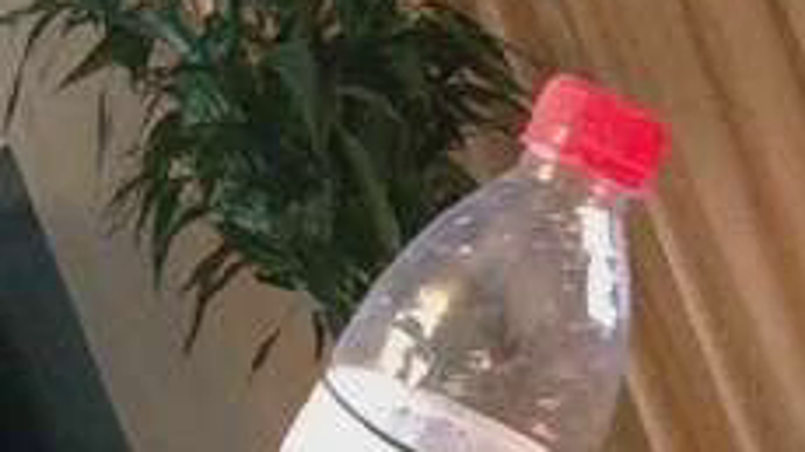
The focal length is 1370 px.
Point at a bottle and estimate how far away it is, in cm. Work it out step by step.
Location: (481, 383)
Edges: (367, 294), (621, 394)
Span in pixels = sqrt((621 - 367)^2 + (394 - 294)^2) = 273 px
Physical span ≈ 6.3 cm
Depth = focal length * physical span / span in pixels = 1370 * 6.3 / 273 = 31.6 cm
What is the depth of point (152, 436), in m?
2.852
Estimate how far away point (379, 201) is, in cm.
215.3
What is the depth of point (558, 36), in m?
2.833
